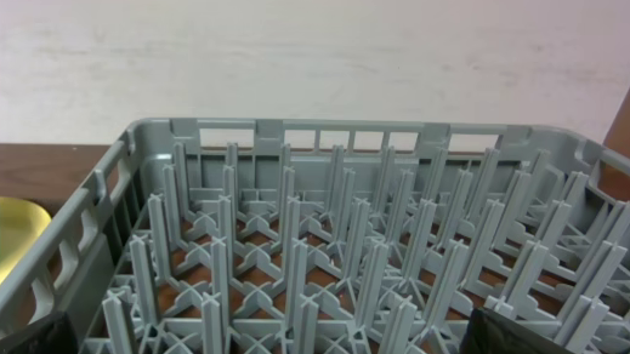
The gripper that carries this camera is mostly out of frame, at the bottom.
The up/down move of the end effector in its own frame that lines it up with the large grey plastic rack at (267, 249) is 12 centimeters down.
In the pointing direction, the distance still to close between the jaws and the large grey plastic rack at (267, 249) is 25 centimeters.
